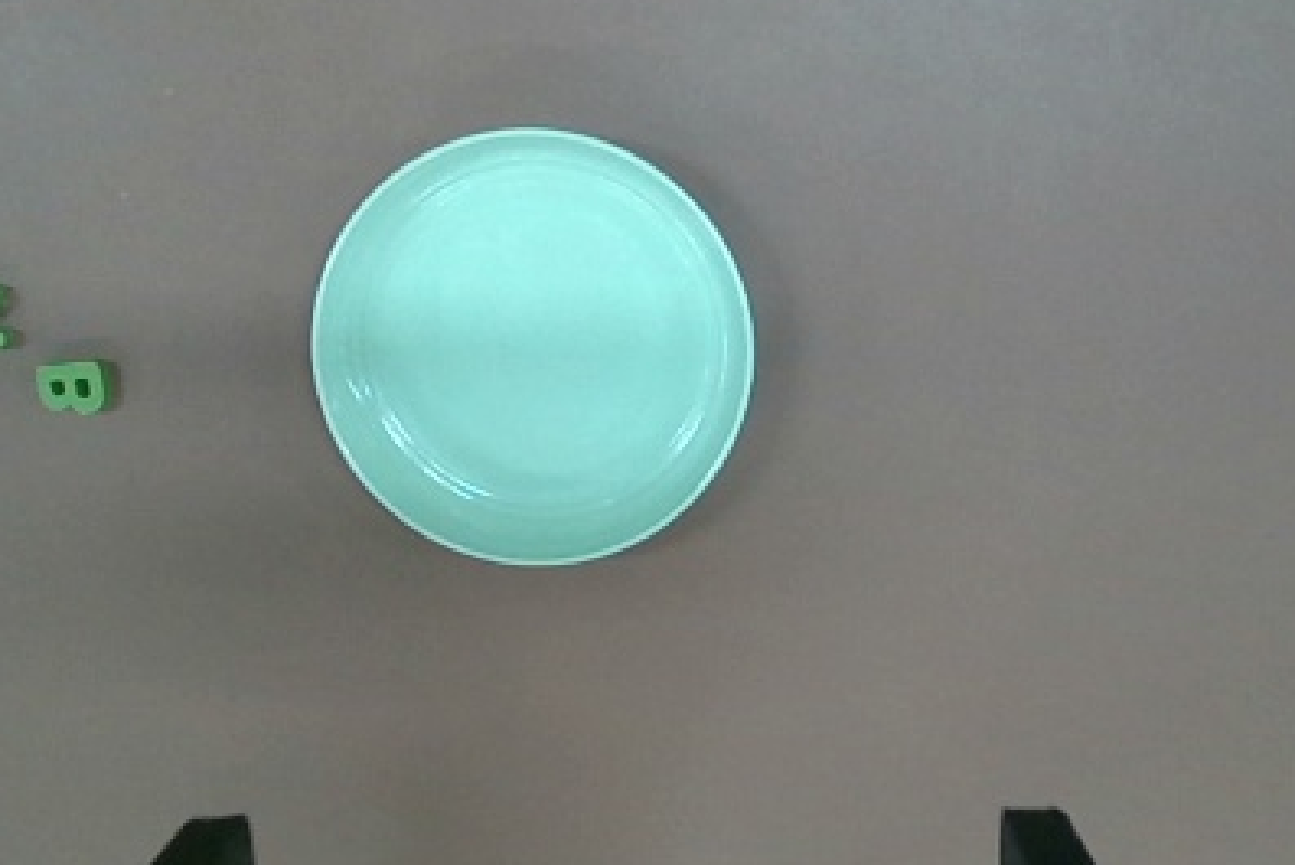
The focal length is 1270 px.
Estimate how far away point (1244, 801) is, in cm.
62.3
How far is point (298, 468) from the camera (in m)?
0.601
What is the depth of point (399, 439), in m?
0.589
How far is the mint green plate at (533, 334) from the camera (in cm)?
57.0
